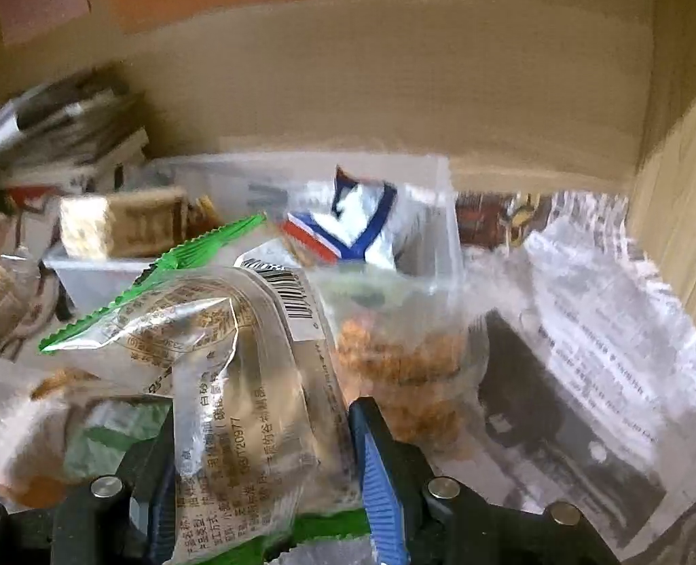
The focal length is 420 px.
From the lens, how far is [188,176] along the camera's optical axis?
1.182 ft

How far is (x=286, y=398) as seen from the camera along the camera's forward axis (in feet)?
0.297

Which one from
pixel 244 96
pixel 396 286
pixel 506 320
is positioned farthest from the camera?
pixel 244 96

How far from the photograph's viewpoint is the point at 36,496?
15.5 cm

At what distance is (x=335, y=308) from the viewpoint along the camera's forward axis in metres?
0.194

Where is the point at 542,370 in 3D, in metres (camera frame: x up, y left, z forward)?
(-0.051, -0.121, 0.234)

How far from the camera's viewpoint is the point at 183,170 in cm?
34.3

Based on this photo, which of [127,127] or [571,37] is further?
[127,127]

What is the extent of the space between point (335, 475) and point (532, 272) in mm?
270

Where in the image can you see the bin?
(440, 237)

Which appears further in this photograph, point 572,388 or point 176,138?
point 176,138

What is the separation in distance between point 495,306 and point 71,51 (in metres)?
0.481

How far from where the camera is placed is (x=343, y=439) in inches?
3.93

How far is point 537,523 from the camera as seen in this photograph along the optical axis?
0.069 meters

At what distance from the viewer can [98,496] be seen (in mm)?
61

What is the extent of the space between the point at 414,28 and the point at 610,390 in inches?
12.15

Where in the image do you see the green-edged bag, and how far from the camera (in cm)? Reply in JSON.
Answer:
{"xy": [229, 386], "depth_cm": 8.3}

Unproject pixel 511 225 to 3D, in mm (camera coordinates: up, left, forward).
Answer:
(53, -152, 364)

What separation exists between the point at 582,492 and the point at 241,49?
1.362ft
